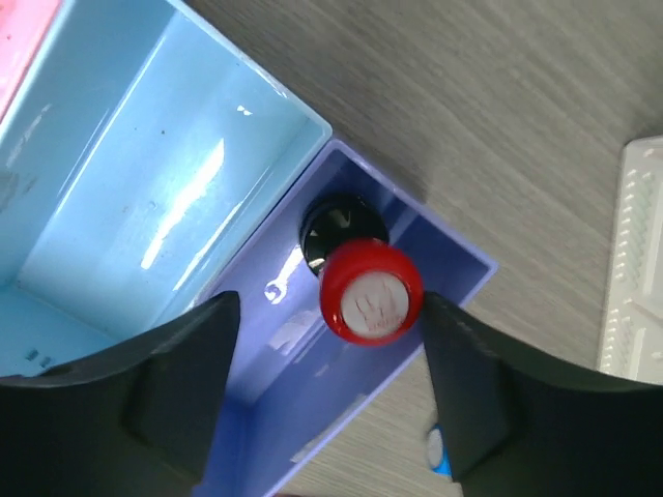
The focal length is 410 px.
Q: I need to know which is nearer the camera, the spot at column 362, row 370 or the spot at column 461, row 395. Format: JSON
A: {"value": "spot at column 461, row 395"}
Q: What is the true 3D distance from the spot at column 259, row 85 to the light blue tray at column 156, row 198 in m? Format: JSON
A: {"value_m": 0.071}
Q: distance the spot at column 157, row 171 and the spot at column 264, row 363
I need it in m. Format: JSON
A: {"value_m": 0.119}
